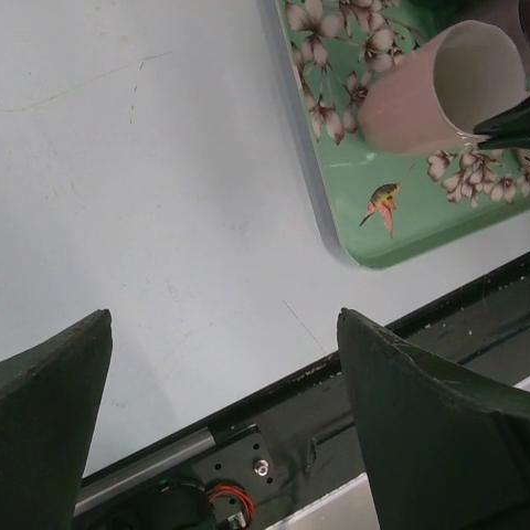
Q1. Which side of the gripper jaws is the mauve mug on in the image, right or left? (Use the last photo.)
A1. Right

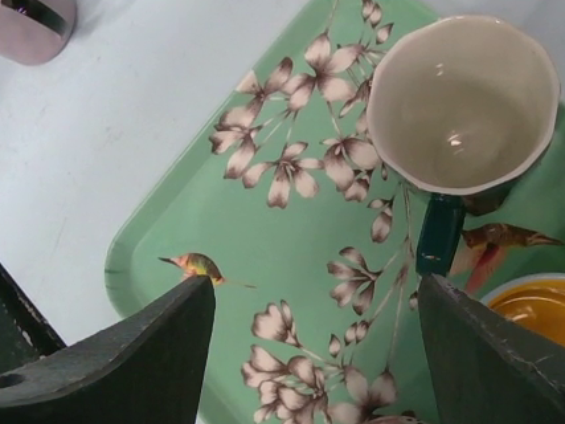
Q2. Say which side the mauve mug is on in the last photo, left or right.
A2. Left

